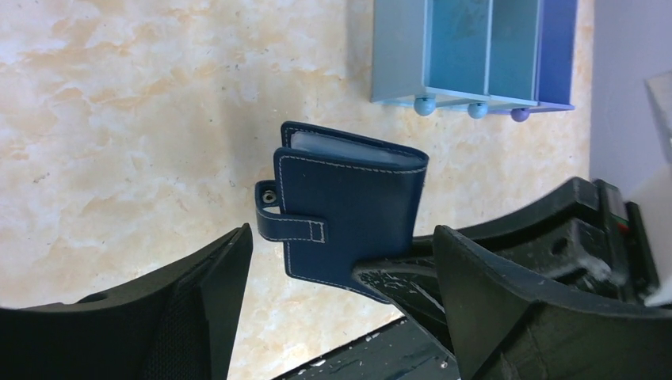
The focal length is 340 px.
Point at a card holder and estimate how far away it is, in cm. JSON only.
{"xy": [346, 198], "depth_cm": 17.0}
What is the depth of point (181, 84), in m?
0.239
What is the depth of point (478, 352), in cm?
9.8
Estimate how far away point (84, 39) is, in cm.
20.8
